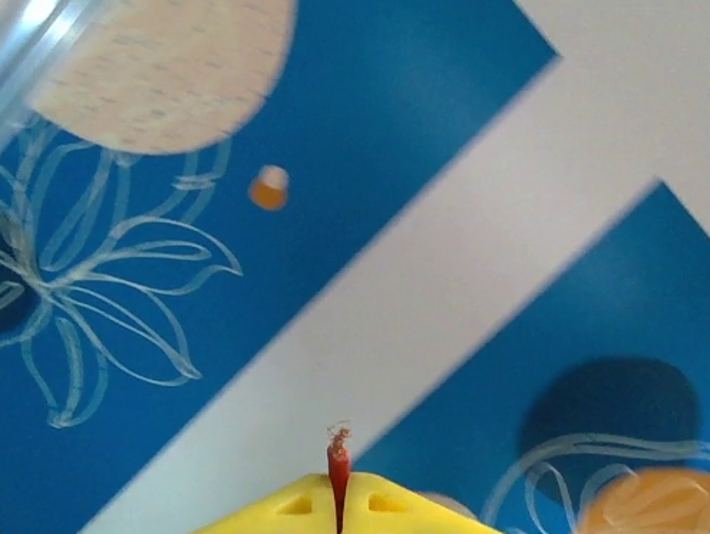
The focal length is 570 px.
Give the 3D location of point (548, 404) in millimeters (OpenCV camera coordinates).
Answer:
(165, 117, 482)

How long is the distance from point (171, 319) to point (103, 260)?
0.069m

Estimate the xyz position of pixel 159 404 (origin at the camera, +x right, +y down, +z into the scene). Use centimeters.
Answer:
(-16.4, 11.5, 46.3)

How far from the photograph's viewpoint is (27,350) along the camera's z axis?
447 mm

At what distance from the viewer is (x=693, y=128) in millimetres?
440

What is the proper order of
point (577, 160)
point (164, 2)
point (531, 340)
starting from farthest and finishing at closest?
point (531, 340)
point (577, 160)
point (164, 2)

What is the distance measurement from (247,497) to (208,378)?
4.62 inches

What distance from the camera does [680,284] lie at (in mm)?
466

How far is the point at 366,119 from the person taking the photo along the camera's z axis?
1.392 ft

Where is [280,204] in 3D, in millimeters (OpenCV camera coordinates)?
(-57, -47, 434)

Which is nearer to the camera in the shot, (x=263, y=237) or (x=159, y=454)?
(x=263, y=237)

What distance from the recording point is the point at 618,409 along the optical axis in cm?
48.7

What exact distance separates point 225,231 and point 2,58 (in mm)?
188

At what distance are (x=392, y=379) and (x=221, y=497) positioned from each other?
0.609ft

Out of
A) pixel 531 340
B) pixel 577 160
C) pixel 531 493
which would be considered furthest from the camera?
pixel 531 493

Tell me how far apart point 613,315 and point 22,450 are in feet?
1.684

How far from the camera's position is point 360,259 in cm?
44.6

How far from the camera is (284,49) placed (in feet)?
1.347

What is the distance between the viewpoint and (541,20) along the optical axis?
417mm

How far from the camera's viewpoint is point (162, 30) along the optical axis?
403mm

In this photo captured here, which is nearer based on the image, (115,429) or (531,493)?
(115,429)

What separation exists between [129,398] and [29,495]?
13.6 cm

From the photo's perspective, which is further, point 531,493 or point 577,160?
point 531,493
